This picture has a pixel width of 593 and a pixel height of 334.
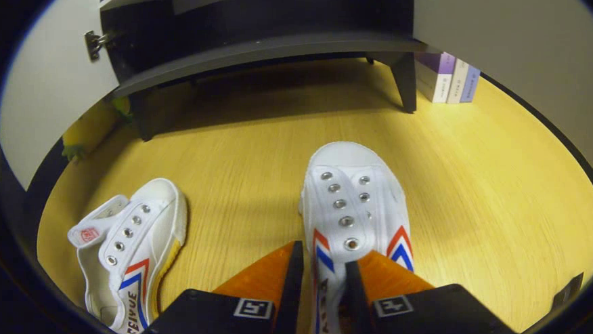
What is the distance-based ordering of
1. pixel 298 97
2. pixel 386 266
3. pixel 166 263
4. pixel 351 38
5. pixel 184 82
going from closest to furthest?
pixel 386 266, pixel 166 263, pixel 351 38, pixel 298 97, pixel 184 82

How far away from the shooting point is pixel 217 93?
445 millimetres

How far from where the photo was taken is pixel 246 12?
0.39 metres

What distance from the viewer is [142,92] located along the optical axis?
29.5cm

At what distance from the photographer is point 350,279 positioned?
9.5 cm

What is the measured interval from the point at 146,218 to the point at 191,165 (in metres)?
0.14

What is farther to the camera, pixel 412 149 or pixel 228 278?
pixel 412 149

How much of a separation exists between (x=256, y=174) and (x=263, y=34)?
0.846 ft

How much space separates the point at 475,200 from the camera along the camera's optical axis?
17.8 centimetres

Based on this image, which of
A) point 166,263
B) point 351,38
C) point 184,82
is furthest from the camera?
point 184,82

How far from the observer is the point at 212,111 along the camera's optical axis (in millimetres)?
386

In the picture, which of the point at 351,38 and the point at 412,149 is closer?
the point at 351,38

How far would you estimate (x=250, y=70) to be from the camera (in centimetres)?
53.0

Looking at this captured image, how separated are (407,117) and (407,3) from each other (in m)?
0.20

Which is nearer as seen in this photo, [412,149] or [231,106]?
[412,149]

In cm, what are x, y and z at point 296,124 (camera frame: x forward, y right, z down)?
(31.9, -0.1, -7.2)

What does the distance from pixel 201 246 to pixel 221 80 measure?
0.48 m

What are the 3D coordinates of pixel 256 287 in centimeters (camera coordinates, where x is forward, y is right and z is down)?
(9.1, -2.1, 6.8)

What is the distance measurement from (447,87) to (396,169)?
0.756ft

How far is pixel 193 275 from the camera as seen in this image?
0.557ft

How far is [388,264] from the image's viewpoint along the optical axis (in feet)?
0.34

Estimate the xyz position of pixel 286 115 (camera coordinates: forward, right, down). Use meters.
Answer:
(0.340, -0.018, -0.094)

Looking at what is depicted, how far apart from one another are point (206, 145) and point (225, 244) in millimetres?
181
